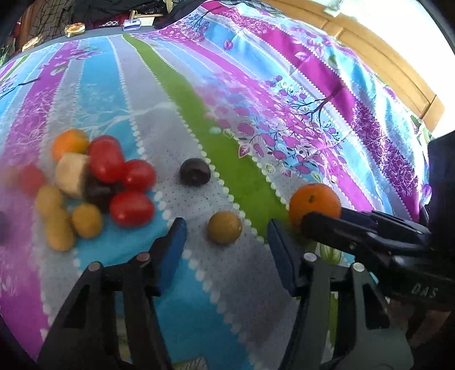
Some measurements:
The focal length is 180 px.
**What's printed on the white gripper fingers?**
The fingers are black, with no visible print.

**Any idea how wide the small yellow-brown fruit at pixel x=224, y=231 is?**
2.4 cm

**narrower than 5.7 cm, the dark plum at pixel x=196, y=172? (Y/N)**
Y

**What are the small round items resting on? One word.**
Cloth

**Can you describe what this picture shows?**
A black gripper reaches over a colourful patterned cloth with small round fruit-like items in red, orange, yellow-brown and near-black scattered on it.

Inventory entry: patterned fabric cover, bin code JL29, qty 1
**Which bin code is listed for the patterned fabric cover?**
The bin code listed is JL29.

